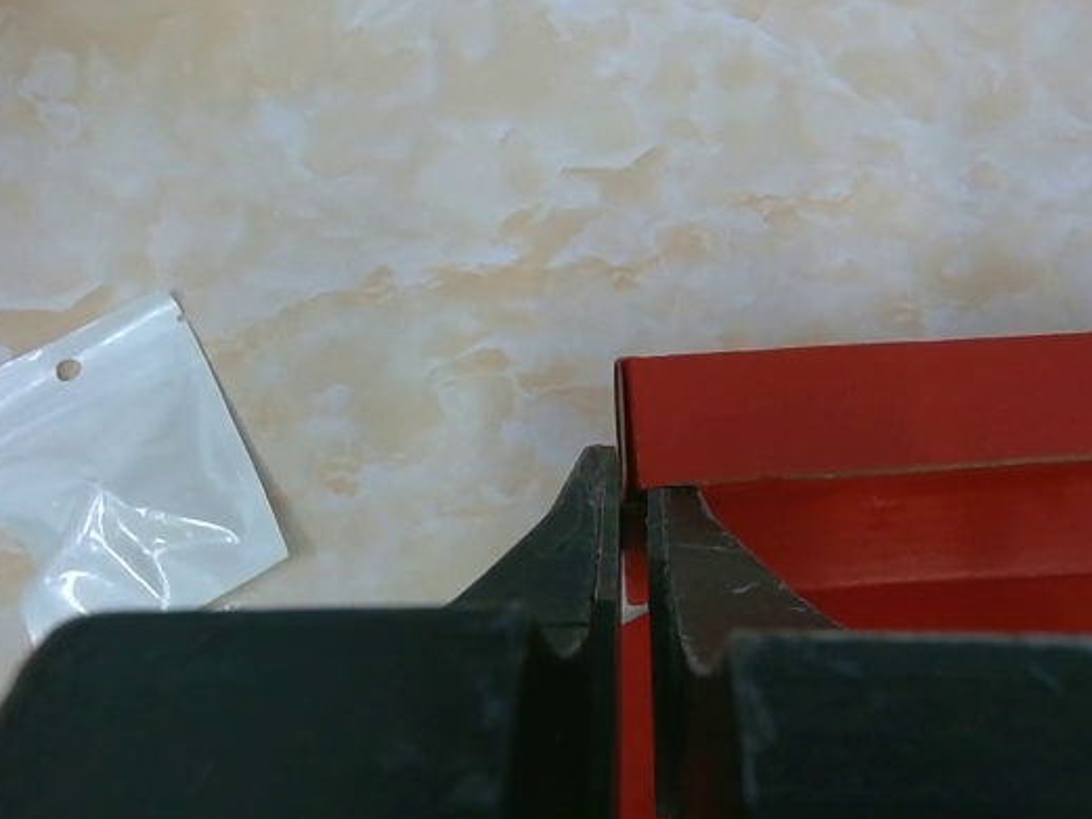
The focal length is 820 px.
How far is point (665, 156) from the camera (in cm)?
22.4
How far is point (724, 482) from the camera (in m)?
0.120
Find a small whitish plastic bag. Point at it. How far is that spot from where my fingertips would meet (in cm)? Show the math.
Where the fingertips would meet: pixel (638, 469), depth ≈ 14.9 cm
Small whitish plastic bag: pixel (103, 455), depth ≈ 19.7 cm
Forward = object depth - fingertip depth = 19.7 - 14.9 = 4.8 cm
Right of the fingertips ≈ -12.9 cm
Down from the fingertips ≈ 0.3 cm
Distance = sqrt(forward^2 + right^2 + down^2) = sqrt(4.8^2 + (-12.9)^2 + 0.3^2) = 13.8 cm
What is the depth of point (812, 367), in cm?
12.7
